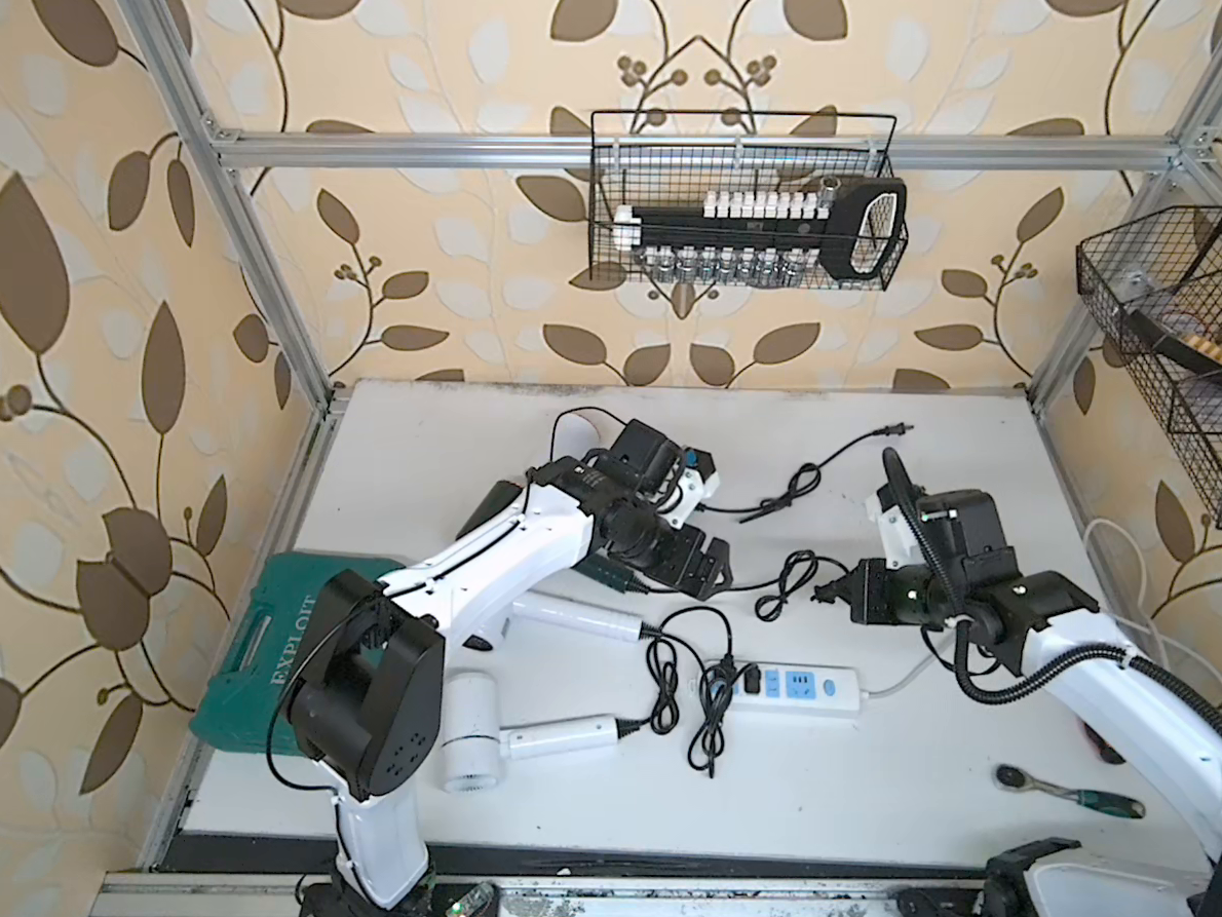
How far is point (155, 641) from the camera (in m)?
0.860
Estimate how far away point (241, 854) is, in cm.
81.6
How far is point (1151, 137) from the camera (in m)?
0.923
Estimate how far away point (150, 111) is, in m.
0.884
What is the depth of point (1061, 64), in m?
0.864
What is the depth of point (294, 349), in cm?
119.1
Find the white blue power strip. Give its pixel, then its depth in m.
(805, 688), 0.887 m
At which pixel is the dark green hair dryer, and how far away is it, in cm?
(610, 572), 97.8 cm
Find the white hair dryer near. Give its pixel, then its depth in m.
(473, 747), 0.822 m
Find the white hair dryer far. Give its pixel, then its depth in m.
(806, 479), 1.110 m
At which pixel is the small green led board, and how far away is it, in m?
(469, 903), 0.758 m
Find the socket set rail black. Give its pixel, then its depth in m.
(852, 225), 0.851 m
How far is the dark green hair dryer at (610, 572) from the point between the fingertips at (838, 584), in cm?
28.9
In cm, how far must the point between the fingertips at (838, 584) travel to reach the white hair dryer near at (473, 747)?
44.1
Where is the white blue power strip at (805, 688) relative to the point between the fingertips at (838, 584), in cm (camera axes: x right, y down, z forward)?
-3.0, 12.7, 3.2
